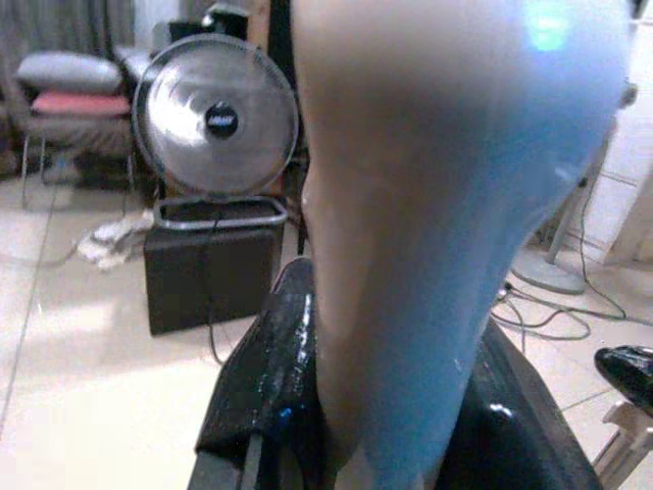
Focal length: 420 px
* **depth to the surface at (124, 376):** 980 mm
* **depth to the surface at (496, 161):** 56 mm
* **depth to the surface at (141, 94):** 998 mm
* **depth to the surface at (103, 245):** 1415 mm
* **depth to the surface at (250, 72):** 1067 mm
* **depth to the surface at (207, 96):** 1031 mm
